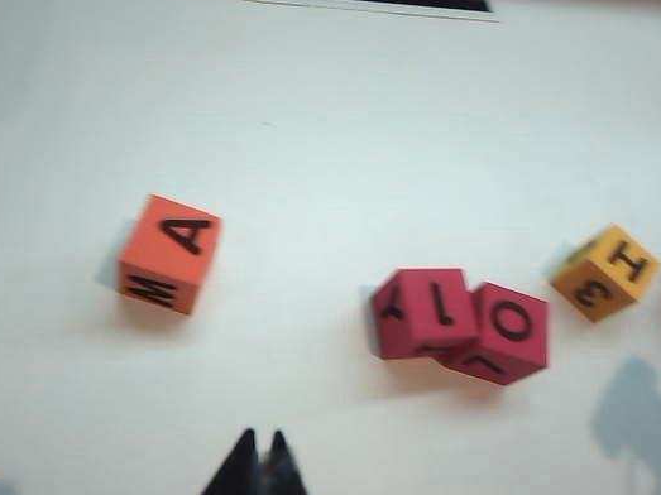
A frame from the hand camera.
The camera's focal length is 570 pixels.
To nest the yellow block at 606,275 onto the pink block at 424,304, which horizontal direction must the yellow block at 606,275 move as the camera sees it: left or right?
left
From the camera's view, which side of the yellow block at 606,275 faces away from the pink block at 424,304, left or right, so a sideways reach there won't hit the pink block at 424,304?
right
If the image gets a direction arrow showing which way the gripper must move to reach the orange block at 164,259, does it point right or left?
left
